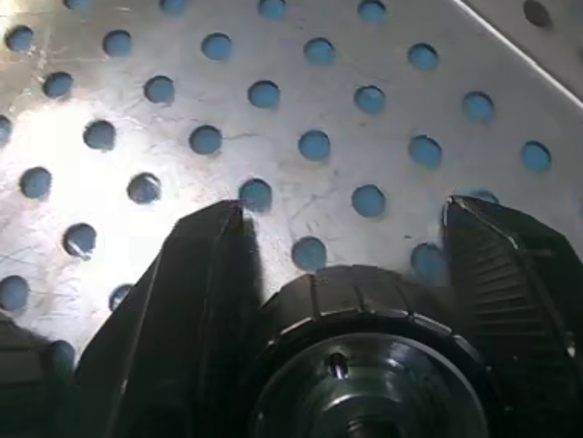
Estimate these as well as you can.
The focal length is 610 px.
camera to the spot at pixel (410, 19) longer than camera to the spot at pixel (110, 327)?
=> yes
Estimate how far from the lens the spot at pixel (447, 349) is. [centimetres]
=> 8.1cm
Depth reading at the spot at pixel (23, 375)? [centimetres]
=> 9.8cm
